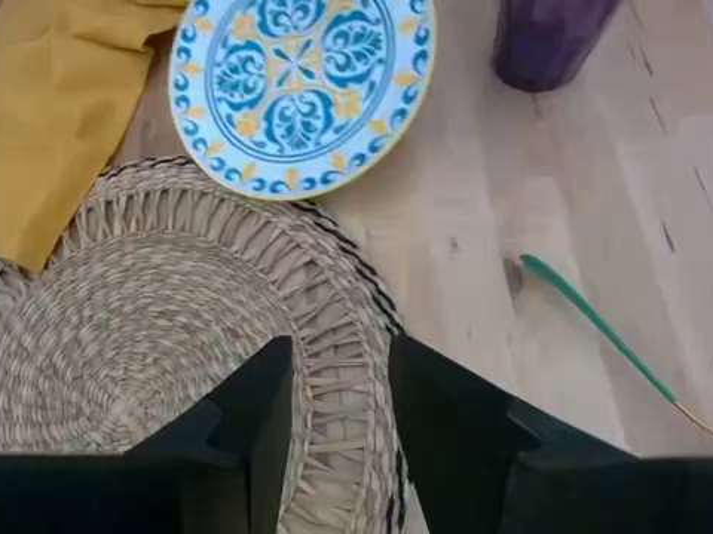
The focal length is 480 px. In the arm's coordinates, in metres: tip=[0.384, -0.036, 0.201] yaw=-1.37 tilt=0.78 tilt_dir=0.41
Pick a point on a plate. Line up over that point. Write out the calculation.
Plate: at (299, 73)
Spot straight below the gripper: (375, 429)
Error right in the picture ≈ -0.036 m
Error up in the picture ≈ 0.232 m
Picture right, in the arm's axes = (cos(yaw), sin(yaw)) = (cos(-1.37), sin(-1.37)) = (0.199, -0.980)
Picture up, in the arm's axes = (-sin(yaw), cos(yaw)) = (0.980, 0.199)
Move = error right × picture right + error up × picture up = -0.036 × (0.199, -0.980) + 0.232 × (0.980, 0.199) = (0.220, 0.081) m
Target = tip + move = (0.384, -0.036) + (0.220, 0.081) = (0.604, 0.045) m
Length of the move = √(0.220² + 0.081²) = 0.234 m
Lined up before the move (within 0.02 m)? 0.234 ≥ 0.02, so no
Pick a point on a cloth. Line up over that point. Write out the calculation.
Cloth: at (9, 141)
Spot straight below the gripper: (375, 429)
Error right in the picture ≈ -0.301 m
Error up in the picture ≈ 0.241 m
Picture right, in the arm's axes = (cos(yaw), sin(yaw)) = (cos(-1.37), sin(-1.37)) = (0.199, -0.980)
Picture up, in the arm's axes = (-sin(yaw), cos(yaw)) = (0.980, 0.199)
Move = error right × picture right + error up × picture up = -0.301 × (0.199, -0.980) + 0.241 × (0.980, 0.199) = (0.176, 0.343) m
Target = tip + move = (0.384, -0.036) + (0.176, 0.343) = (0.560, 0.307) m
Length of the move = √(0.176² + 0.343²) = 0.386 m
Lined up before the move (within 0.02 m)? 0.386 ≥ 0.02, so no
